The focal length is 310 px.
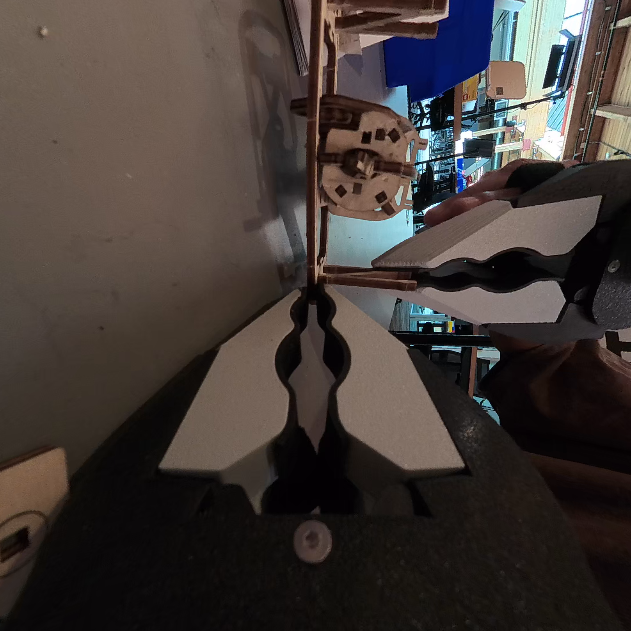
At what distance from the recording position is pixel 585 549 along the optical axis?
0.24 m

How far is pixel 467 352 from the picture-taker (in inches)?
71.83

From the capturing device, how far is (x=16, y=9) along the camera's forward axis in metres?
0.06

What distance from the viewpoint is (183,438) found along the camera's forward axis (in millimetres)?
69

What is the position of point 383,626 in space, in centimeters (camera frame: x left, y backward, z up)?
(-0.9, -4.0, -4.1)

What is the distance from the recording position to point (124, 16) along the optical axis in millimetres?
75

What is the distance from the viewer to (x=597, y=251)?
0.15 meters

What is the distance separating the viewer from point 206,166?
0.10 metres

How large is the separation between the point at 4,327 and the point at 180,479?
0.136 ft

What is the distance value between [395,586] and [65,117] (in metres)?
0.10

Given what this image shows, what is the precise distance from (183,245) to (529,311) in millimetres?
166

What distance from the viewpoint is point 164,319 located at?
0.279ft

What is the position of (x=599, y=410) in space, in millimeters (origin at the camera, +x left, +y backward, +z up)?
(-294, -321, -99)

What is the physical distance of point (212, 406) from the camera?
0.08m

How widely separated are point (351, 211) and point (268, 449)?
10.6 centimetres

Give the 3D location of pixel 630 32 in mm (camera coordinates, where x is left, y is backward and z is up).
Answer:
(-4782, -4865, 4284)

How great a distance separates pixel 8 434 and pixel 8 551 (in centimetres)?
1.9

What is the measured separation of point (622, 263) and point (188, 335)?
0.20 metres
